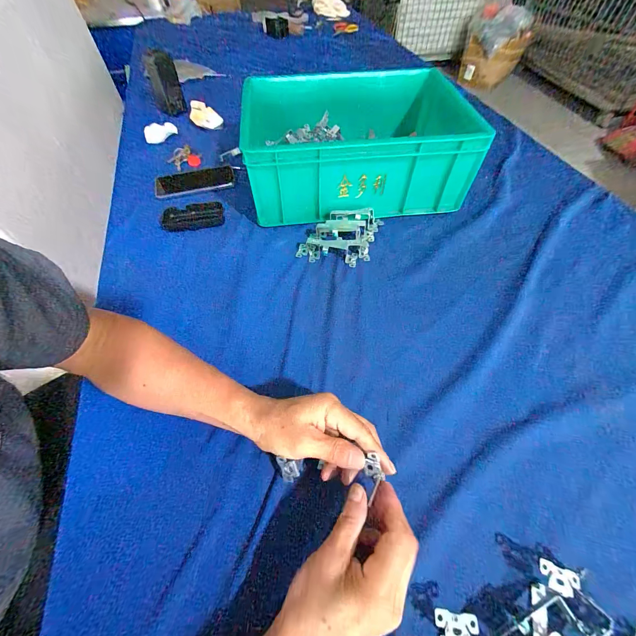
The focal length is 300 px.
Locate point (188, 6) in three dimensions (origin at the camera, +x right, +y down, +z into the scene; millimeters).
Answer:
(-595, -1431, 1367)

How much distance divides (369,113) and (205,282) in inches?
20.30

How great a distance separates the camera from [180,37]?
1.39 m

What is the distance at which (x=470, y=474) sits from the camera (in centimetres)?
33.7

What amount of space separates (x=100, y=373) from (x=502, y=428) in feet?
1.58

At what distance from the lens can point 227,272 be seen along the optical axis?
1.810 feet

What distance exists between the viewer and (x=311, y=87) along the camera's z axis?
628mm

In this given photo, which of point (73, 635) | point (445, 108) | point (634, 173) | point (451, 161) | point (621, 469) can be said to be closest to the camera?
point (73, 635)

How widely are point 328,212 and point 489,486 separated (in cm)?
47.6

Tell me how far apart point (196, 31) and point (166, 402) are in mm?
1754

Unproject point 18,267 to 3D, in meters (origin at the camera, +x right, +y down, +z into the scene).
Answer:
(-0.274, -0.046, 0.272)

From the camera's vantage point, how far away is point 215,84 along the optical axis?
0.93m

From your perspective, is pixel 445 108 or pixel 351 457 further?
pixel 445 108

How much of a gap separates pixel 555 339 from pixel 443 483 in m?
0.27

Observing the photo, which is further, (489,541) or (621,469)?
(621,469)

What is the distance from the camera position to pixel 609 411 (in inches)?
14.45

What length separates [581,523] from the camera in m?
0.30

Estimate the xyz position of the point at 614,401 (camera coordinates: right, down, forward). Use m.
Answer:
(0.371, 0.105, 0.372)

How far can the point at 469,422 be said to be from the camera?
0.38 m

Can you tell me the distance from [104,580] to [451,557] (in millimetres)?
341

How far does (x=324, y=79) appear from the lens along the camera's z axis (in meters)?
0.62

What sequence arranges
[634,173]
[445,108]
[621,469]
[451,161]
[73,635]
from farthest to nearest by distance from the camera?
[634,173]
[445,108]
[451,161]
[621,469]
[73,635]

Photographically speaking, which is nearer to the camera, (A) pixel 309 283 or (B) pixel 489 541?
(B) pixel 489 541
